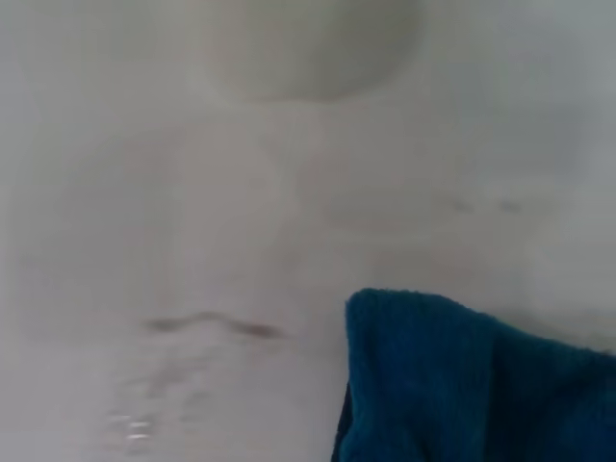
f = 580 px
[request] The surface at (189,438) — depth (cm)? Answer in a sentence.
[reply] Relative to the camera, the surface at (189,438) sits at a depth of 23.0 cm.
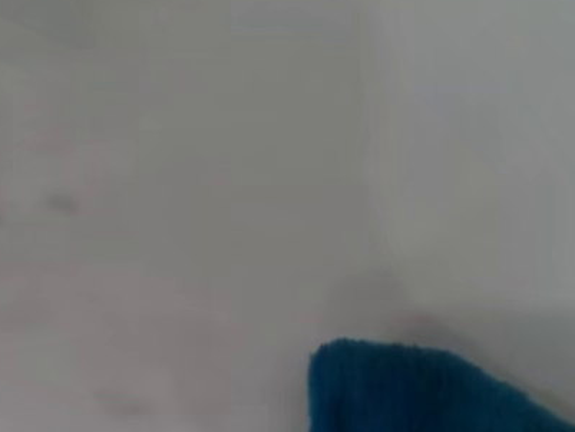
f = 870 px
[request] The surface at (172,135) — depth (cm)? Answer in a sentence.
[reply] Relative to the camera, the surface at (172,135) sits at a depth of 23.2 cm.
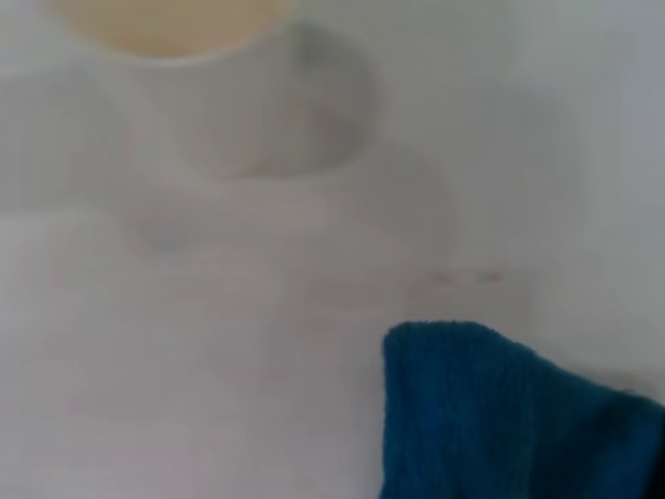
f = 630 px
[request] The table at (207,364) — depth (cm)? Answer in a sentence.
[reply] Relative to the camera, the table at (207,364) sits at a depth of 24.5 cm.
